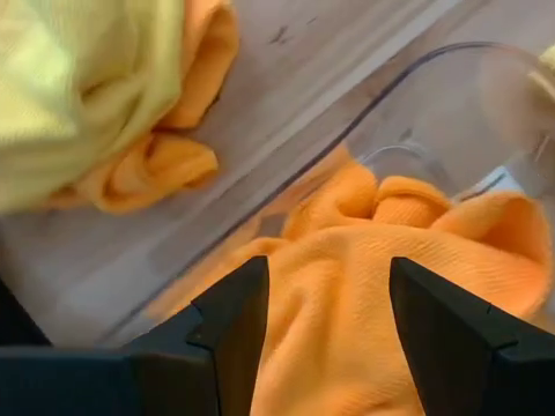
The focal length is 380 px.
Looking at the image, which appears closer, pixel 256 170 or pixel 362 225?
pixel 362 225

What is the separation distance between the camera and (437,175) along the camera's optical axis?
21.4 cm

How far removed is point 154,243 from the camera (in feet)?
0.783

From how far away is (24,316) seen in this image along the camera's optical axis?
0.250 metres

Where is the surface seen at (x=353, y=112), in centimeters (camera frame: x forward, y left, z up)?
(21.9, -4.5, 5.6)

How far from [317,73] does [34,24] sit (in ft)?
0.458

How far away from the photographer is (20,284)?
251 mm

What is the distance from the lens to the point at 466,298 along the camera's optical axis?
76 millimetres

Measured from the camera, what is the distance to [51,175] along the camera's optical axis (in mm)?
182

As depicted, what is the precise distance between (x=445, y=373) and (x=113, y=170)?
0.581ft

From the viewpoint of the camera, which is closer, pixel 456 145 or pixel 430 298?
pixel 430 298

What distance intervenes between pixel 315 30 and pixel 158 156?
0.380 feet

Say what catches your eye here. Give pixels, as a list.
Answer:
- orange towel (390,254)

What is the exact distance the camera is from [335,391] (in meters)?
0.153

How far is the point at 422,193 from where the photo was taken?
0.588ft

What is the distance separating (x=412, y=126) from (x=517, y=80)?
0.065 metres

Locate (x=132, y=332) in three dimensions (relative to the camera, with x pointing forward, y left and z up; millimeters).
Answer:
(244, 92, -80)
